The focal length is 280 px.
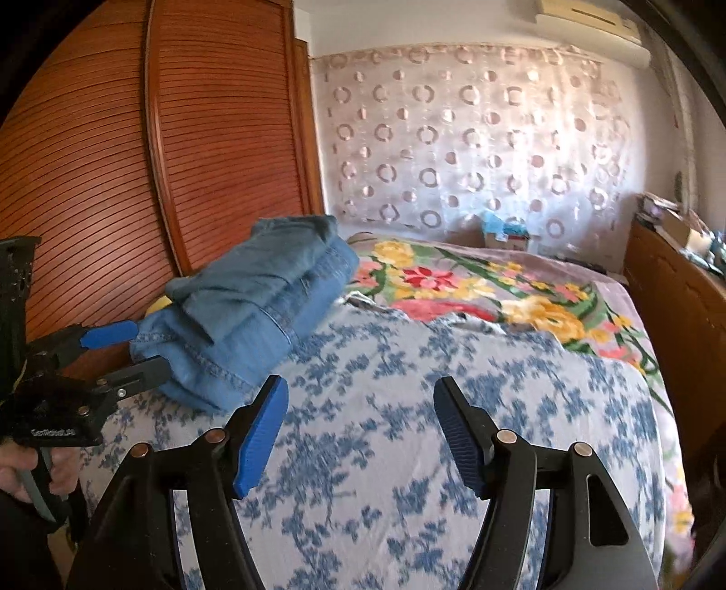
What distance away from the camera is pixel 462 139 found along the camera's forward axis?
59.76 inches

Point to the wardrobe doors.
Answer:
(114, 173)

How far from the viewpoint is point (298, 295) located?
0.349 m

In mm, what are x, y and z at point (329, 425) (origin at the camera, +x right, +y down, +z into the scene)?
(-33, 120, 271)

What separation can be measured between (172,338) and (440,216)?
75.85 inches

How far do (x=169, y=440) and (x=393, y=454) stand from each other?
0.261 metres

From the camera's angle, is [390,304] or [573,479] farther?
[390,304]

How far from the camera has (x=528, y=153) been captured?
135.5cm

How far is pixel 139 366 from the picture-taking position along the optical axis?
161 mm

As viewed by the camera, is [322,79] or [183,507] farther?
[322,79]

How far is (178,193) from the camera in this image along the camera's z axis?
0.691 metres

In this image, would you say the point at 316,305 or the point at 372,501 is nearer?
the point at 372,501

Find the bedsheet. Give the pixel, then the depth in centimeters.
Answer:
[363, 454], 23.9 centimeters

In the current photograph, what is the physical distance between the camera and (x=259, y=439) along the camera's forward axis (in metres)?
0.082

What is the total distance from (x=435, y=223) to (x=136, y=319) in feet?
6.179

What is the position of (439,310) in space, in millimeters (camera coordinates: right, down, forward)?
(256, 4, 898)

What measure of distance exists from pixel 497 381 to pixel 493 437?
0.254m

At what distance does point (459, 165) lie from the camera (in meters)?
1.627

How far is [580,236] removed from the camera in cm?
140.9
